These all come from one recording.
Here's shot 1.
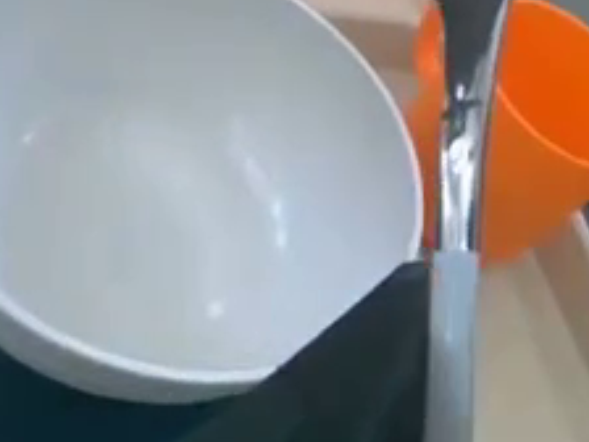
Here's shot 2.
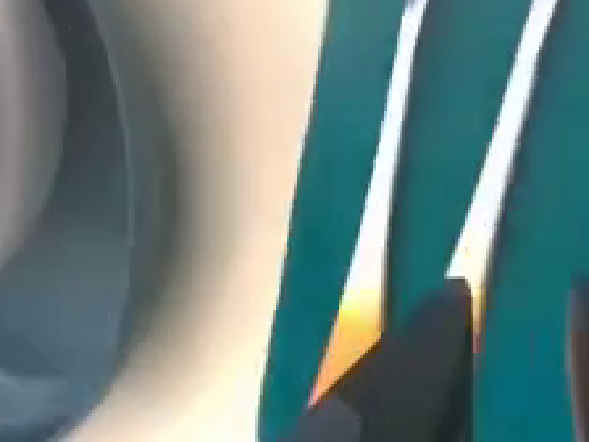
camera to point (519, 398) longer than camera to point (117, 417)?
No.
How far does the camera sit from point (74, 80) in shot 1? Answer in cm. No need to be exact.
28 cm.
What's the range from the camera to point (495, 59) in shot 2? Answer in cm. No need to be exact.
19 cm.
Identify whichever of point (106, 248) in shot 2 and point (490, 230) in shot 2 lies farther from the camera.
Point (106, 248) in shot 2.
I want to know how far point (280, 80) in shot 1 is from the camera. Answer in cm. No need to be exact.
30 cm.
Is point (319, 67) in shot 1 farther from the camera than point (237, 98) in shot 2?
Yes.
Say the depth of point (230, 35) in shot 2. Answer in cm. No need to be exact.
25 cm.
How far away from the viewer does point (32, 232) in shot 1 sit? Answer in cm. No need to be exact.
28 cm.
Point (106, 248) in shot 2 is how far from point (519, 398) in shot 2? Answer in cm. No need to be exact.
14 cm.
